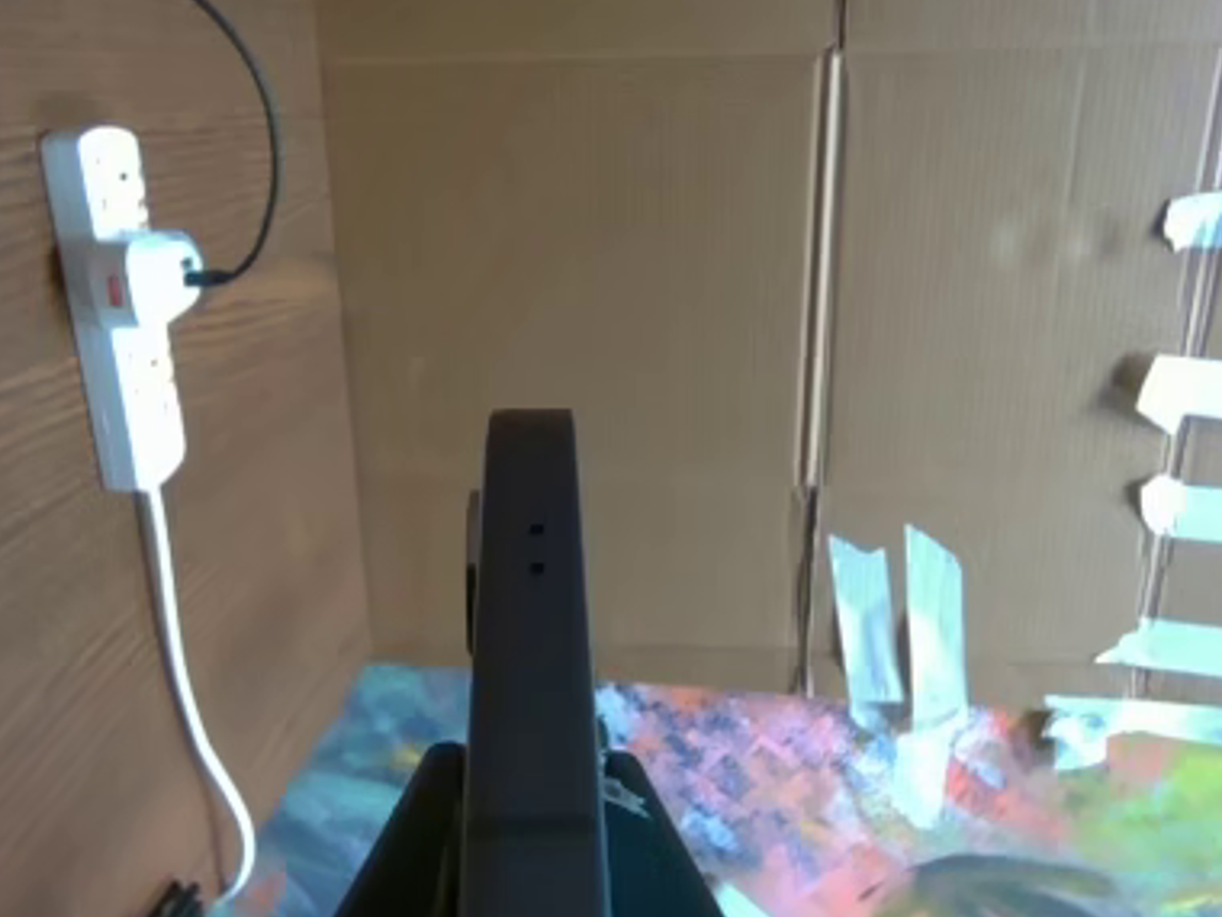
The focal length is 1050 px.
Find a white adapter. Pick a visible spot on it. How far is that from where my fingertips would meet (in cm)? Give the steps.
Where the fingertips would meet: at (535, 793), depth ≈ 9.5 cm
White adapter: at (133, 265), depth ≈ 55.4 cm
Ahead = object depth − fingertip depth = 55.4 − 9.5 = 45.9 cm
Right of the fingertips ≈ -21.8 cm
Down from the fingertips ≈ -11.7 cm
Straight-line distance = √(ahead² + right² + down²) = √(45.9² + (-21.8)² + (-11.7)²) = 52.1 cm
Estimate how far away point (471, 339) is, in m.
0.98
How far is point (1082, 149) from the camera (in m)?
0.85
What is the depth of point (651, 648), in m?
1.05
